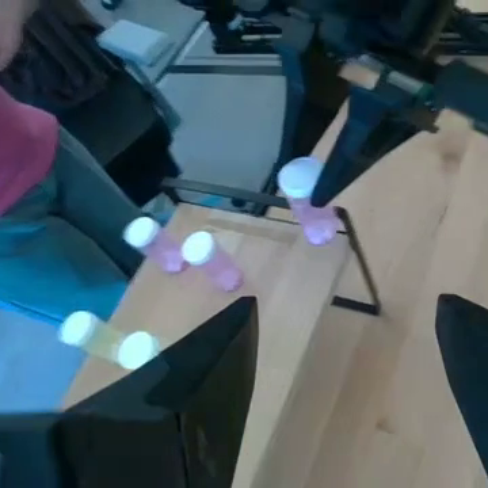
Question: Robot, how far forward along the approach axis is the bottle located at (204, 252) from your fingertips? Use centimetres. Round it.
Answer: 22 centimetres

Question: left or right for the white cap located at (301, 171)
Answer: left

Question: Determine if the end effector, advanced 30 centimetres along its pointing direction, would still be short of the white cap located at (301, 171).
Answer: no

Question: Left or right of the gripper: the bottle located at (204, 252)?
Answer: left

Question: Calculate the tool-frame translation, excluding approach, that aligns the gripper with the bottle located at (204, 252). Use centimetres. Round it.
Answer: 9 centimetres left, then 7 centimetres down

